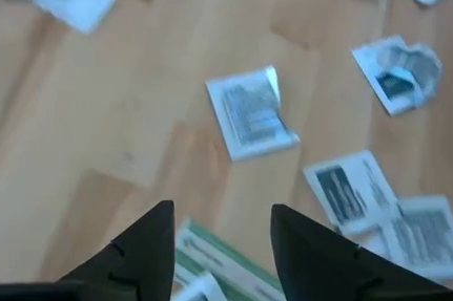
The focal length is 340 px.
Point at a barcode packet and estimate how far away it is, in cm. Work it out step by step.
Position in the image: (258, 134)
Edge pixels: (240, 75), (265, 152)
Apparent size = √((265 − 240)² + (152 − 75)²) = 81 px
True size ≈ 5.7 cm
Depth = focal length × true size ÷ apparent size = 340 × 5.7 ÷ 81 = 23.9 cm
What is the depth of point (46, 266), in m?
0.19
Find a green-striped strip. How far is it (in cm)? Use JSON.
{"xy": [241, 298], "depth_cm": 19.6}
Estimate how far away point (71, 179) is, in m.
0.20
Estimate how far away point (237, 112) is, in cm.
22.9
